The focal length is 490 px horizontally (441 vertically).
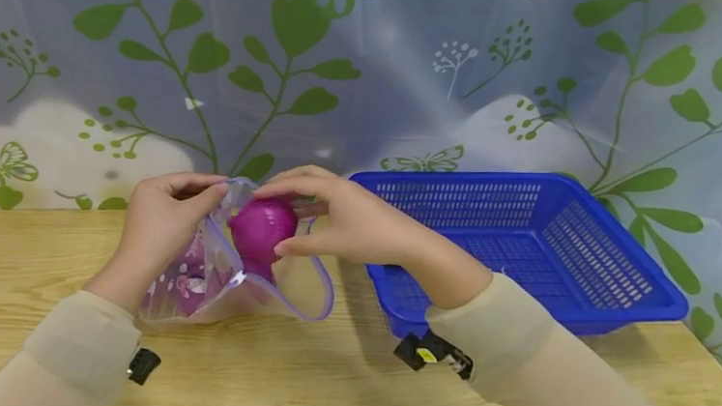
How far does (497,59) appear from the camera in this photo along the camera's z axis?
0.645m

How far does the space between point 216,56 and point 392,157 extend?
0.975 ft

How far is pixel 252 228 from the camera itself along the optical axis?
1.447 feet

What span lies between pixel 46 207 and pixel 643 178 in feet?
2.845

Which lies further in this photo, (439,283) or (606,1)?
(606,1)

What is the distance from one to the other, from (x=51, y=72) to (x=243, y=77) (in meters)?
0.227

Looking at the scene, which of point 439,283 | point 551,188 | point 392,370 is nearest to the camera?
point 439,283

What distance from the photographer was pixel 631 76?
25.71 inches

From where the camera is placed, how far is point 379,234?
41.1 centimetres

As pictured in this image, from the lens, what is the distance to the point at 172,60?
52.5 centimetres

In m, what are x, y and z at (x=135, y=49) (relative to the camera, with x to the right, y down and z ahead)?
(-0.253, -0.192, 0.502)

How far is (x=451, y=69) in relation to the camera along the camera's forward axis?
24.78 inches

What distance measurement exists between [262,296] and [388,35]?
0.354m

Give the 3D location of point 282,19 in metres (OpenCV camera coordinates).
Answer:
(-0.081, -0.214, 0.487)

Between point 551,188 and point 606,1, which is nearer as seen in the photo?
point 606,1

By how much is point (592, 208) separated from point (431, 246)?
42.1 cm

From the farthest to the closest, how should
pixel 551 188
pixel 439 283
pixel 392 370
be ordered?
pixel 551 188, pixel 392 370, pixel 439 283

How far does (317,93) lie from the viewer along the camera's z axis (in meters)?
0.581

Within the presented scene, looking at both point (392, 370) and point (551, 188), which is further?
point (551, 188)

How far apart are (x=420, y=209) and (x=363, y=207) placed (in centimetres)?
39.3

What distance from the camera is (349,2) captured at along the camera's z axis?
0.493 meters

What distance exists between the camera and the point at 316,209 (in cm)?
46.5

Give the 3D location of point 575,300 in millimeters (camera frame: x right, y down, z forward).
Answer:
(278, 139, 734)
